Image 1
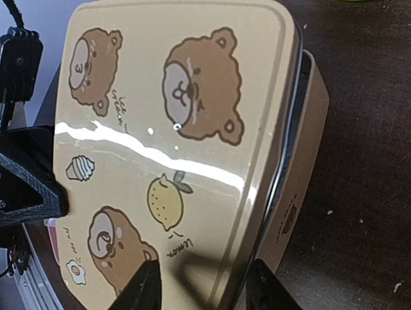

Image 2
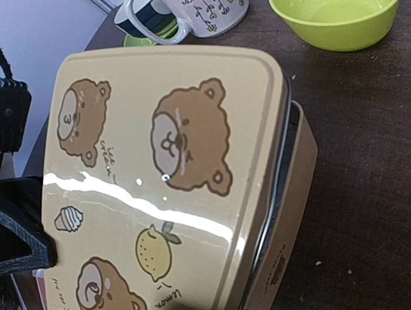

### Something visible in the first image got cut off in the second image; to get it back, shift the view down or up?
down

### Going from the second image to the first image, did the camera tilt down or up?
down

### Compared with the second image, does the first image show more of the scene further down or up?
down

